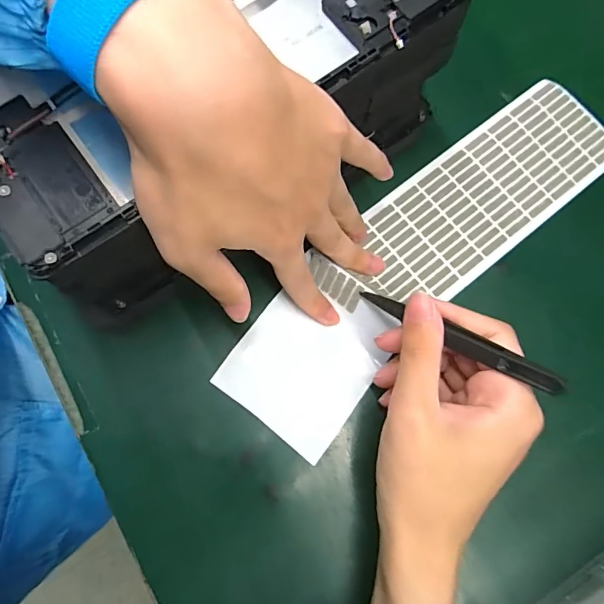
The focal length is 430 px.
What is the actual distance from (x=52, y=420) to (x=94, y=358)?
184mm

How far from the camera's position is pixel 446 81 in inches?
11.53

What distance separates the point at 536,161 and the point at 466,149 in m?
0.050

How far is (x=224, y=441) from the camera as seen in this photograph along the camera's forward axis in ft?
0.845

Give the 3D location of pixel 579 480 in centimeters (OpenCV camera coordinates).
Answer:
(16.1, 10.4, 25.6)

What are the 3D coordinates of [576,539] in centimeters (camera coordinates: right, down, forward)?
(15.2, 13.1, 24.3)

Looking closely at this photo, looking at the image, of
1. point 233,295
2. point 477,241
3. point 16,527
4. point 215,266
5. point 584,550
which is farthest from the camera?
point 16,527

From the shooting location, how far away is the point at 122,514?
0.248 metres

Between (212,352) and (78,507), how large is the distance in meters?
0.296

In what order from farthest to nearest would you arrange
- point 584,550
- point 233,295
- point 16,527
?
point 16,527 → point 584,550 → point 233,295

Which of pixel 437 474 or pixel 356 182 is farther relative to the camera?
pixel 356 182

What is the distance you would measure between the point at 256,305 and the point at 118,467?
0.125 meters

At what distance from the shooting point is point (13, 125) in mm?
187

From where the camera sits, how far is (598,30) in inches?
13.50

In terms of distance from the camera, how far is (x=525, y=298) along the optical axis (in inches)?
11.09

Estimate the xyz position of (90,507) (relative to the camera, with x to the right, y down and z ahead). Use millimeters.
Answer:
(-221, 214, 451)

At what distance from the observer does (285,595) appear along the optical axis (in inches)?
9.55

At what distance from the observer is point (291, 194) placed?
184mm

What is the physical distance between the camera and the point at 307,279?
0.814 feet

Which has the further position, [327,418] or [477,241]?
[477,241]

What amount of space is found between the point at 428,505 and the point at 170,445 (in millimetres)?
147

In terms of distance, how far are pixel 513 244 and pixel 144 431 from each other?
26.5cm

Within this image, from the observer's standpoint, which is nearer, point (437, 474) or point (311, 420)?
point (437, 474)
